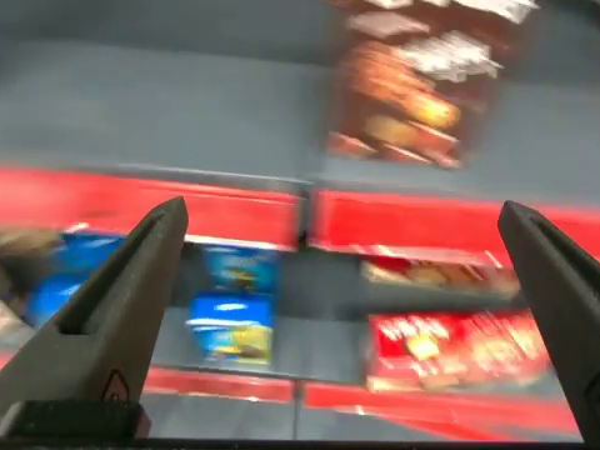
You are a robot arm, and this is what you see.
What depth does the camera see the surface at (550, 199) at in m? ~0.265 metres
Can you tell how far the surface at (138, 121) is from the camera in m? ~0.301 metres
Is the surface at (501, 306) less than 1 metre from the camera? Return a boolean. true
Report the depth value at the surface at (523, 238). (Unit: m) ~0.109 metres
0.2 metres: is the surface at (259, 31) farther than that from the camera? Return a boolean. true
